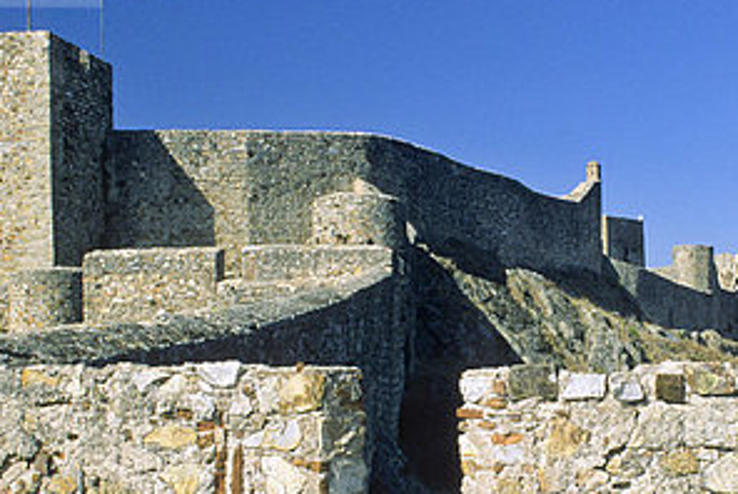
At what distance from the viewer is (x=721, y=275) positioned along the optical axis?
157ft

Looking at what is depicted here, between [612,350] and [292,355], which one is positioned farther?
[612,350]

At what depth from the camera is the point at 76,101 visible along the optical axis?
2237 centimetres

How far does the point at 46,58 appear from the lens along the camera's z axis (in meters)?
21.4

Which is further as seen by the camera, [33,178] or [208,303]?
[33,178]

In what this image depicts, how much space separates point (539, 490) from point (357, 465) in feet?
3.03

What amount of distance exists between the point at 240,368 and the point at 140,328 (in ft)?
13.2

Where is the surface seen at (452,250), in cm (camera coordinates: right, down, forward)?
(218, 11, 2797)

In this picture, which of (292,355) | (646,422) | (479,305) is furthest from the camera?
(479,305)

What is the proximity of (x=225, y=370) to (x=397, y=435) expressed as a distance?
1362 cm

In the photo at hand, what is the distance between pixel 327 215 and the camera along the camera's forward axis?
21.7 metres

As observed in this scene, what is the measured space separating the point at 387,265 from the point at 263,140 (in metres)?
7.39

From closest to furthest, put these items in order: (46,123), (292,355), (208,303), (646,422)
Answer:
(646,422) → (292,355) → (208,303) → (46,123)

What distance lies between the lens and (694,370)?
4.81 metres

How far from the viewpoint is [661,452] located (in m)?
4.80

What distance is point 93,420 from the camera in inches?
213

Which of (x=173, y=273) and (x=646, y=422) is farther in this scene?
(x=173, y=273)

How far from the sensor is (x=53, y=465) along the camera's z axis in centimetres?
547

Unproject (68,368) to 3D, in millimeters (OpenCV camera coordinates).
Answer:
(-1496, 612, 5537)

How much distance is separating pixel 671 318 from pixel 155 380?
38.4m

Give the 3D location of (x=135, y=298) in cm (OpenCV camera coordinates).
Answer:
(-387, 88, 1845)

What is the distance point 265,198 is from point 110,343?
16687mm

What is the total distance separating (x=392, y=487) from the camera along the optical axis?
14.3 metres
